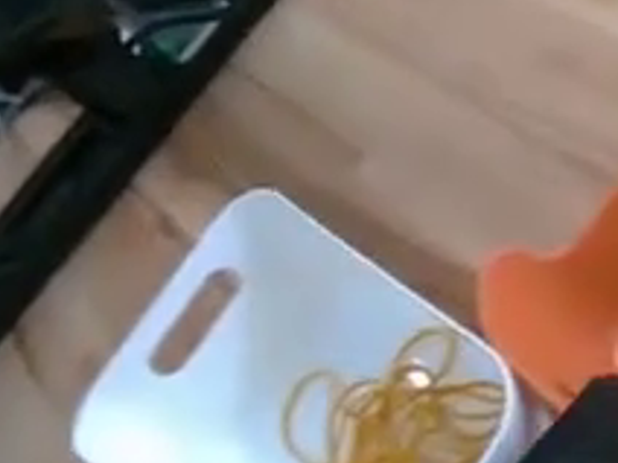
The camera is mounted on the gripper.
The photo places the surface at [564, 21] at a depth of 48.0cm.
In this photo, of the surface at [65, 187] and the surface at [543, 138], the more distant one is the surface at [65, 187].
Of the surface at [240, 295] and the surface at [53, 196], the one farther from the camera is the surface at [53, 196].
The photo places the surface at [394, 222] at a depth of 49.5cm.
From the viewpoint of this photo, the surface at [479, 97] is 49.5cm away.
In the real scene, the surface at [543, 138] and the surface at [394, 222] are separated by 9.0cm, point to point.
